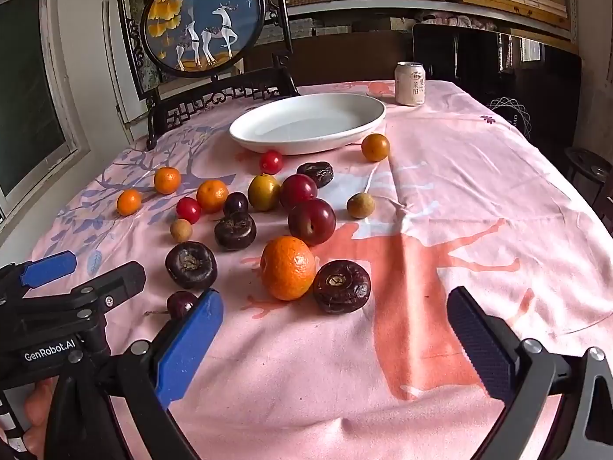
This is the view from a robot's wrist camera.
Width of the tangerine please. Spell it out.
four centimetres

What's the depth to the drink can? Spell it out.
forty-nine centimetres

